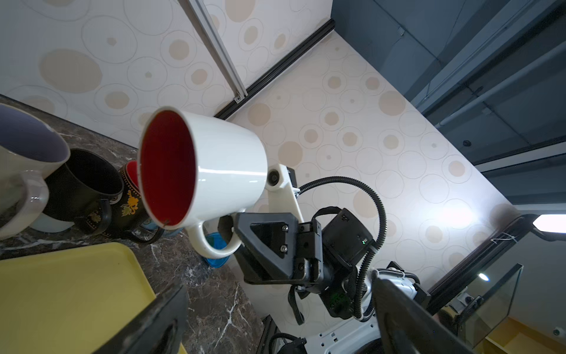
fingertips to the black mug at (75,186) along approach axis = 18.5 cm.
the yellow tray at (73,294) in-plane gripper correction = 28.8 cm to the left / 17.3 cm down.
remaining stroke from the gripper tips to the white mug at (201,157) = 6.1 cm.
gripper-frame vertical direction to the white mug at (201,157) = Up.
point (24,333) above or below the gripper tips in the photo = Below.
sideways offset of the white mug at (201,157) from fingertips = 5.1 cm to the left.
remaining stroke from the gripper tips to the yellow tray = 12.1 cm.
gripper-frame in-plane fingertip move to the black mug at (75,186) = 28.5 cm to the left / 4.7 cm down.
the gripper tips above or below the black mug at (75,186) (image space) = Below.
